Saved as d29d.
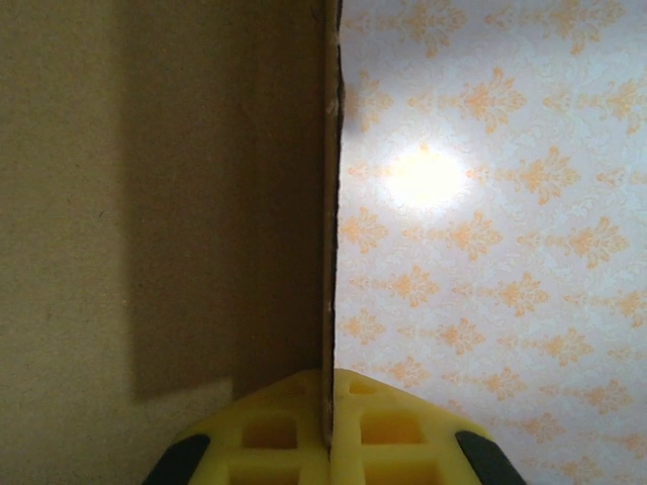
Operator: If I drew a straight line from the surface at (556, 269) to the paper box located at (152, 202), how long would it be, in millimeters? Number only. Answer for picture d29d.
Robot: 454
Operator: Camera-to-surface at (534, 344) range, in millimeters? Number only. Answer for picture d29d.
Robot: 482
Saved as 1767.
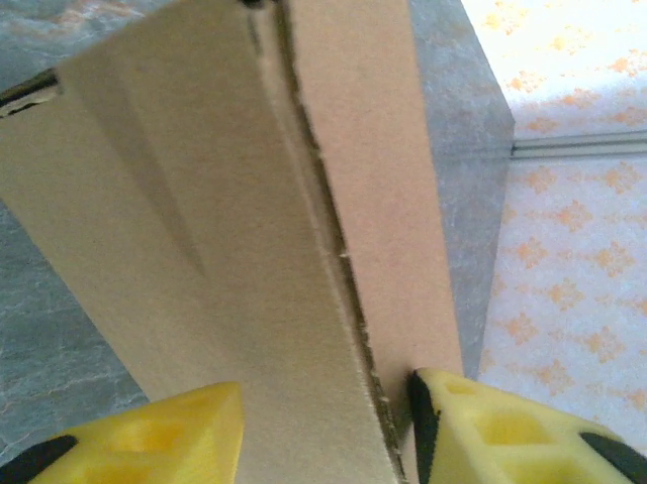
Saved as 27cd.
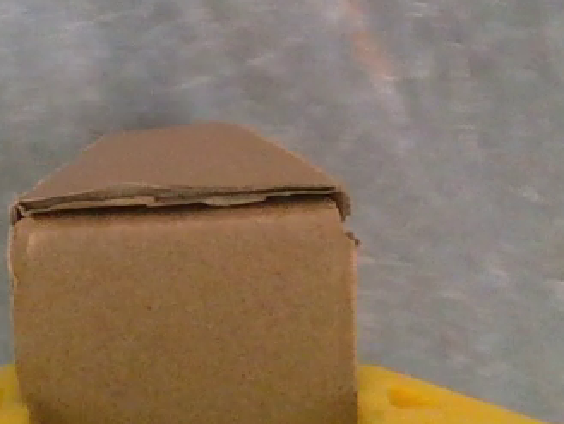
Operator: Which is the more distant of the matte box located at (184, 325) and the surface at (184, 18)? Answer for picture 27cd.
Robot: surface at (184, 18)
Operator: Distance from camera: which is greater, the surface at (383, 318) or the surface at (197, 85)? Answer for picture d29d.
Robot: surface at (383, 318)
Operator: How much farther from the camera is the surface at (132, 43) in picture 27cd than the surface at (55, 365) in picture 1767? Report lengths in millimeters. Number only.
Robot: 60
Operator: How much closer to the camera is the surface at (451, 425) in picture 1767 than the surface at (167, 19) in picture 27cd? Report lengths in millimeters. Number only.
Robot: 158
